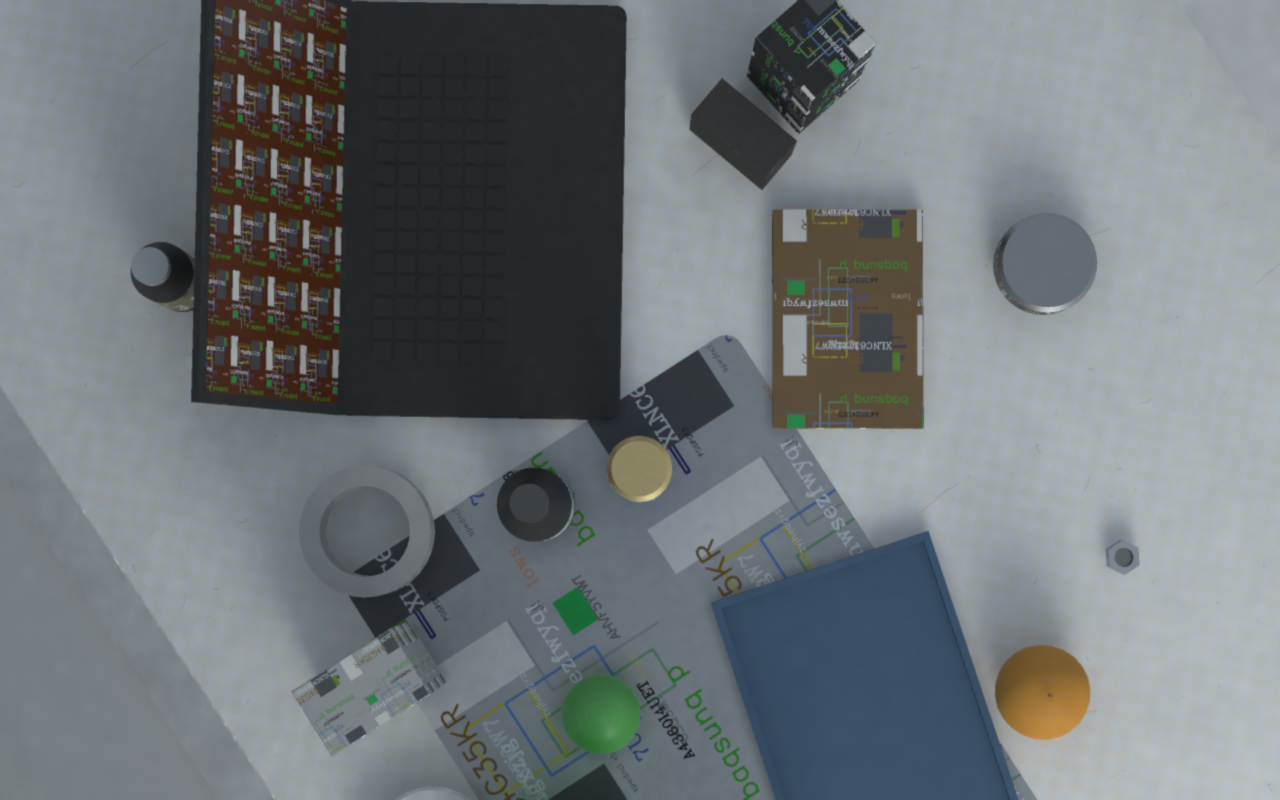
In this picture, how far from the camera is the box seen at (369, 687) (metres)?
The box seen at (369, 687) sits 2.08 m from the camera.
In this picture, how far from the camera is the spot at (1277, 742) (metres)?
The spot at (1277, 742) sits 2.26 m from the camera.
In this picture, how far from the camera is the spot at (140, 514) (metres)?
The spot at (140, 514) sits 2.27 m from the camera.
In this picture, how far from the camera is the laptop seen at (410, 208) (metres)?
The laptop seen at (410, 208) sits 2.27 m from the camera.
